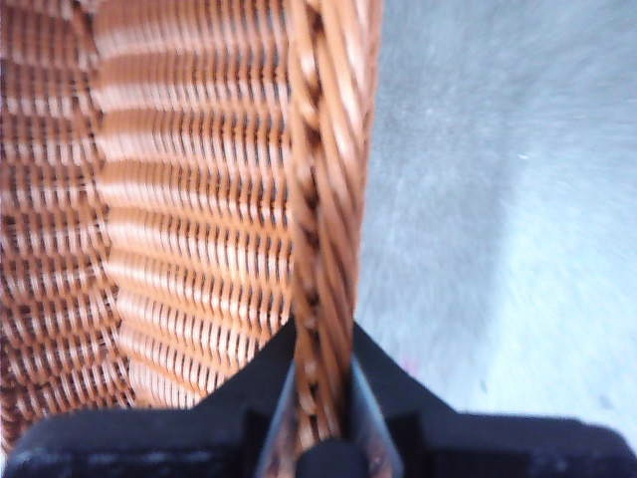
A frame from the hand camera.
What's the distance from my viewpoint to the spot at column 445, row 27? A rough figure will do.
Answer:
~20 centimetres
The spot at column 613, row 376: less than 10 centimetres from camera?
Answer:
no
Taking depth into account, what's the distance between the spot at column 64, row 354 and the spot at column 147, row 180? A rough figure will do.
Answer:
~10 centimetres
Distance of the spot at column 147, row 180 from the lens? A rough figure will do.
Answer:
~21 centimetres
